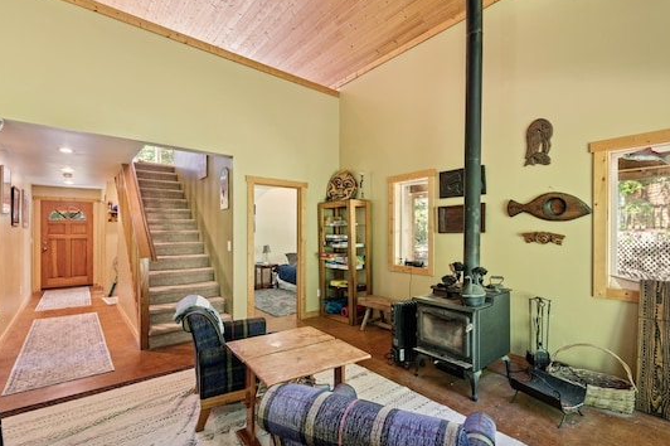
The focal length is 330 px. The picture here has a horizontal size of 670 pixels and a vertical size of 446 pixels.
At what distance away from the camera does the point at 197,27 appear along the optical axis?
15.0 ft

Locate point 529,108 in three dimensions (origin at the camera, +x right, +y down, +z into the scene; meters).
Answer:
(2.00, -1.16, 3.24)

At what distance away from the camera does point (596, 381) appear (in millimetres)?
2602

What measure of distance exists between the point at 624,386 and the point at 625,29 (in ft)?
9.81

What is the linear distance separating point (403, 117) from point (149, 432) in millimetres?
4325

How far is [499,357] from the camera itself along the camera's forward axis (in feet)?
9.63

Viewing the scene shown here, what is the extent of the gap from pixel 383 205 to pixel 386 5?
2.51 m

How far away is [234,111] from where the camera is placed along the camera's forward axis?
4562mm

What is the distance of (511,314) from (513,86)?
242 centimetres

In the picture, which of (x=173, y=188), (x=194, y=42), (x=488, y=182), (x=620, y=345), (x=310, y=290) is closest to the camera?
(x=620, y=345)

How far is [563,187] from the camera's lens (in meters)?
3.00

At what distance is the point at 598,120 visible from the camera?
2.79m

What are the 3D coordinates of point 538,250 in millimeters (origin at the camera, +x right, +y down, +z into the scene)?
(2063, 276, 3158)

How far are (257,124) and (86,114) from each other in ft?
6.27

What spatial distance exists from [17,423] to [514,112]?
5.01m

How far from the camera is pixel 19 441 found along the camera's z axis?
2300mm

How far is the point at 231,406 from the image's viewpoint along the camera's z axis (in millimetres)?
2640

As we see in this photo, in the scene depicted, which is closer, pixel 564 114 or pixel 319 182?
pixel 564 114

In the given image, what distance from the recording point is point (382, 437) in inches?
33.9

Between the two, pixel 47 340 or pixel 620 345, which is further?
pixel 47 340

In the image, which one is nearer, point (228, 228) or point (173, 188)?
point (228, 228)

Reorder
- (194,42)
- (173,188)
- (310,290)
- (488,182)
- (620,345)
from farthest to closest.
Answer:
(173,188) → (310,290) → (194,42) → (488,182) → (620,345)

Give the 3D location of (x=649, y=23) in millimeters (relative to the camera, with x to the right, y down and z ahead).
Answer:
(2579, -1632, 2539)
